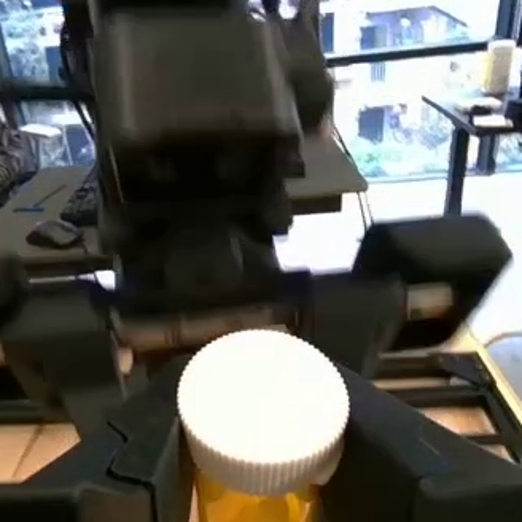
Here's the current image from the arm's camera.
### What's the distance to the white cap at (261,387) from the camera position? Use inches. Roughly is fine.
3 inches.

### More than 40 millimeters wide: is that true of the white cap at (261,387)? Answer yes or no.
No.

